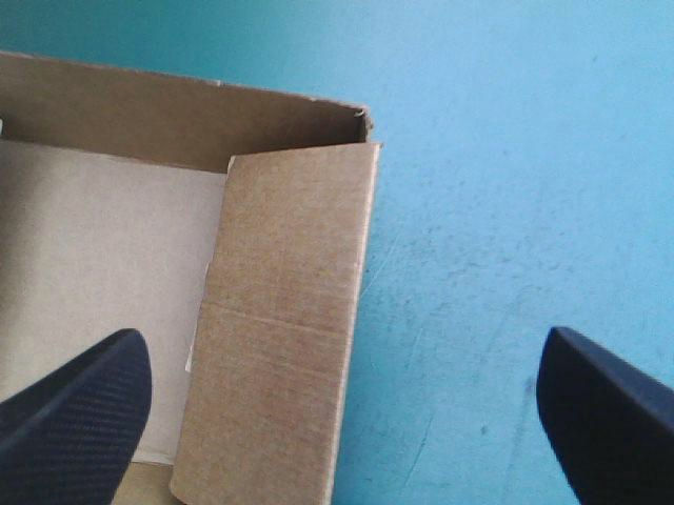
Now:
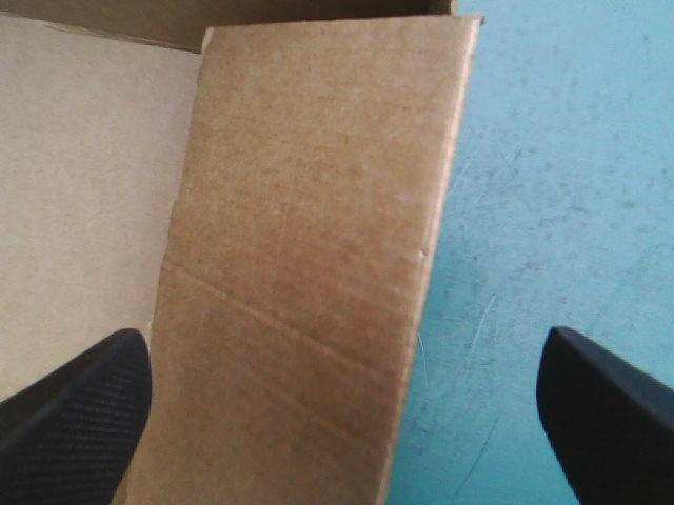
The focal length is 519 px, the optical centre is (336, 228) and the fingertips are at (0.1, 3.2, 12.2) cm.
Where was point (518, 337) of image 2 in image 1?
[440, 356]
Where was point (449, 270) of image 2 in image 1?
[390, 311]
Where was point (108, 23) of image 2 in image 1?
[155, 155]
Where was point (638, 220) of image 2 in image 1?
[513, 270]
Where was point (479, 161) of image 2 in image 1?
[405, 235]
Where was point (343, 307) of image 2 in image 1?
[316, 302]
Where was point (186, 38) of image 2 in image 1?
[207, 163]
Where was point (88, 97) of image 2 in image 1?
[137, 204]
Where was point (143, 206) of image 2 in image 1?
[174, 278]
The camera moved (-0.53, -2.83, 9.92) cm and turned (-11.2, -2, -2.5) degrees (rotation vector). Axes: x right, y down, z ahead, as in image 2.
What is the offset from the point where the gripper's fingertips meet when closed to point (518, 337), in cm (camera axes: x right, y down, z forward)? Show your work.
Same point in image 1: (440, 356)
Lens distortion: small
Corrected for the turn = (440, 356) rotated by (11.2, 2, 2.5) degrees = (452, 257)
Parallax in y = 257 - 337 = -80 px
Pixels from centre = 257 - 228 = 29 px
Depth = (focal length * move down - pixels from centre * move ahead) / parallax = (519 * (-2.83) - 29 * 9.92) / (-80) = (-1468.77 - 287.68) / (-80) = -1756.45 / (-80) = 22.0 cm
Right of the camera = (x - centre x) * depth / focal length = (518 - 336) * 22.0 / 519 = 7.7 cm
Down from the camera = (y - centre y) * depth / focal length = (337 - 228) * 22.0 / 519 = 4.6 cm
Offset = (right, down, depth) - fingertips = (7.7, 4.6, 22.0) - (0.1, 3.2, 12.2) = (7.6, 1.4, 9.8) cm
Would the fingertips close on that exact spot? no
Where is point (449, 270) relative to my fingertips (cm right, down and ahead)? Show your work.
Same point in image 1: (390, 311)
Lens distortion: small
Corrected for the turn = (390, 311) rotated by (11.2, 2, 2.5) degrees = (406, 212)
Parallax in y = 212 - 270 = -58 px
Pixels from centre = 212 - 228 = -16 px
Depth = (focal length * move down - pixels from centre * move ahead) / parallax = (519 * (-2.83) - (-16) * 9.92) / (-58) = (-1468.77 - (-158.72)) / (-58) = -1310.05 / (-58) = 22.6 cm
Right of the camera = (x - centre x) * depth / focal length = (449 - 336) * 22.6 / 519 = 4.9 cm
Down from the camera = (y - centre y) * depth / focal length = (270 - 228) * 22.6 / 519 = 1.8 cm
Offset = (right, down, depth) - fingertips = (4.9, 1.8, 22.6) - (0.1, 3.2, 12.2) = (4.8, -1.4, 10.4) cm
Would the fingertips close on that exact spot? no
